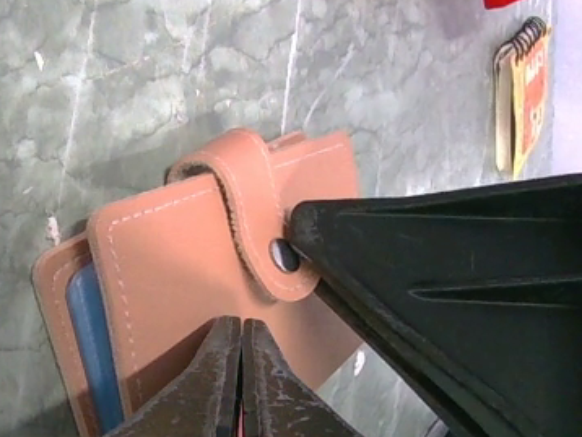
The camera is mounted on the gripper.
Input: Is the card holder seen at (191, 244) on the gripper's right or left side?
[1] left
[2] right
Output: [1] left
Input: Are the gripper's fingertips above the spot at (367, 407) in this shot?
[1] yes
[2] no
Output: [1] yes
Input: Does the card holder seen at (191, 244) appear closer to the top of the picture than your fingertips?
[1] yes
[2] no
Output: [1] yes
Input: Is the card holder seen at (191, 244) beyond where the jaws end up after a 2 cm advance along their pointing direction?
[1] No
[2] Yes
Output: [1] No
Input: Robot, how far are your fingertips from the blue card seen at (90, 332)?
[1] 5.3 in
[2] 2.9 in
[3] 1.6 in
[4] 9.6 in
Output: [3] 1.6 in
